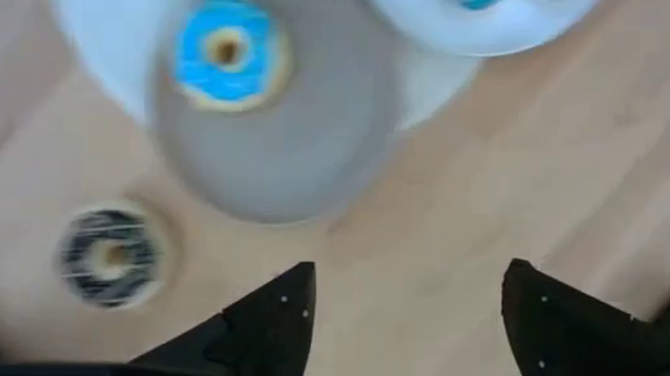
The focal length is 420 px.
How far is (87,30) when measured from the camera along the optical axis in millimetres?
345

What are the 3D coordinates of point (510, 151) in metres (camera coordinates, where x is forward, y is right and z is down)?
(0.323, 0.137, -0.028)

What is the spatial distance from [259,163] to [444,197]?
5.78 inches

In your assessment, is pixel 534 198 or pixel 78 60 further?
pixel 78 60

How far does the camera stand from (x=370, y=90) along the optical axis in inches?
12.84

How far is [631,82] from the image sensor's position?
0.317 meters

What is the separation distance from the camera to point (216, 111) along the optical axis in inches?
13.13

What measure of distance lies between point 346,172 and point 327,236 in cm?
5.3

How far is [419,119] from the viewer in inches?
12.91

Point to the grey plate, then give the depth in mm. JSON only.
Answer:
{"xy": [314, 151], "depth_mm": 331}

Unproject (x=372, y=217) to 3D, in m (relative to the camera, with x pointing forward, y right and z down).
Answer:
(0.331, 0.030, 0.024)

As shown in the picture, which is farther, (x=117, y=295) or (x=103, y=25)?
(x=103, y=25)

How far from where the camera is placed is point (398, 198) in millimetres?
329

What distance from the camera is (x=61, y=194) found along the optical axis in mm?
348

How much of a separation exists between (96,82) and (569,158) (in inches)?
14.85

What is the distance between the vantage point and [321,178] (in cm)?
32.8

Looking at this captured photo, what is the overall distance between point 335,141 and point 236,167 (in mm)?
80
